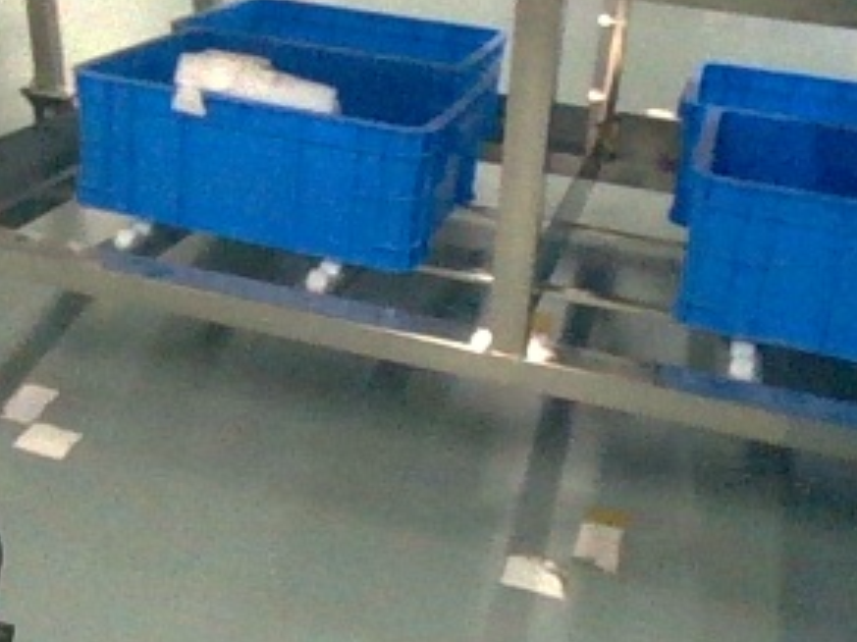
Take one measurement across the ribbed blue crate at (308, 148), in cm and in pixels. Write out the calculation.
Actual size ≈ 43.4 cm
Opposite edges: (80, 103), (459, 178)
Size in the image = √((459 − 80)² + (178 − 103)²) = 386 px
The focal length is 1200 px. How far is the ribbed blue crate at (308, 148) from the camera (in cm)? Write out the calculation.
Depth = focal length × actual size / size in the image = 1200 × 43.4 / 386 = 134.9 cm
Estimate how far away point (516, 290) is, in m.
1.134
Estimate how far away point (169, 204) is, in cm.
135.4
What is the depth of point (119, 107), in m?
1.329
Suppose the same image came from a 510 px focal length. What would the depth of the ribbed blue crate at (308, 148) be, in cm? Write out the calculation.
Depth = focal length × actual size / size in the image = 510 × 43.4 / 386 = 57.3 cm
